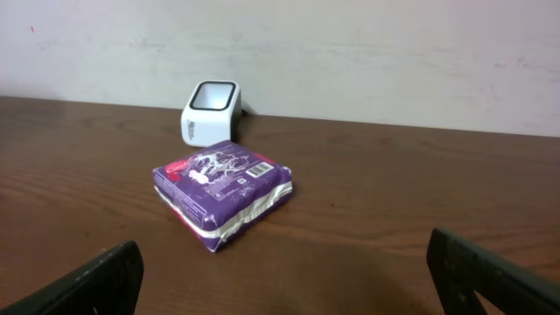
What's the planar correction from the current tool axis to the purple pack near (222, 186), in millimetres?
Left 61 mm; down 87 mm.
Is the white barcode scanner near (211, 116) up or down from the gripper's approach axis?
Down.
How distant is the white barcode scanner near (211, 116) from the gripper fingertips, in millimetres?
401 mm.
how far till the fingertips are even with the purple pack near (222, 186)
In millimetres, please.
195 mm.
